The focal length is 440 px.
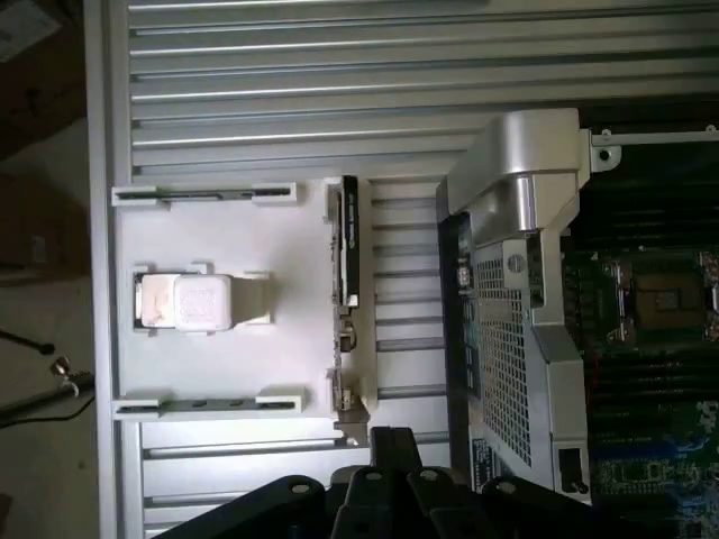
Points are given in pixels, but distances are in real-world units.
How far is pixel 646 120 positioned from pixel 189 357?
16.95 inches

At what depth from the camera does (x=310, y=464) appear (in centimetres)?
36.3

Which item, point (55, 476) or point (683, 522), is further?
point (55, 476)

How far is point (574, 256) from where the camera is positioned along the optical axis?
0.357m

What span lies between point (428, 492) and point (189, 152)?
13.92 inches

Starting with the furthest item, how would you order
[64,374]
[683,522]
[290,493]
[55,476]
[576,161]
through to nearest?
[55,476] → [64,374] → [683,522] → [576,161] → [290,493]

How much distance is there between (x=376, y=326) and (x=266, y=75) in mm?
233

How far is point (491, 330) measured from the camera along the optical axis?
28.2 centimetres

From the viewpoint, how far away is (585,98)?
372mm

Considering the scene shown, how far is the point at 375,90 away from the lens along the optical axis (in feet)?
1.233

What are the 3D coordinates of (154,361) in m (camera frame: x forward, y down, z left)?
(0.358, 0.070, 0.166)

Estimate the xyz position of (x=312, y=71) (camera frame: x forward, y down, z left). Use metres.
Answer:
(0.377, -0.174, 0.039)

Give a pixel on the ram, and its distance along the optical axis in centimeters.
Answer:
[201,194], 34.6 centimeters

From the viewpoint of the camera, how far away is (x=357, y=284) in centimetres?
29.2

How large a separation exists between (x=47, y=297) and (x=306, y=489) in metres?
1.406

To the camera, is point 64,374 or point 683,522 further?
point 64,374

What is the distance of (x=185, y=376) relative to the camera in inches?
14.08

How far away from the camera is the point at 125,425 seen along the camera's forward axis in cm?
36.5
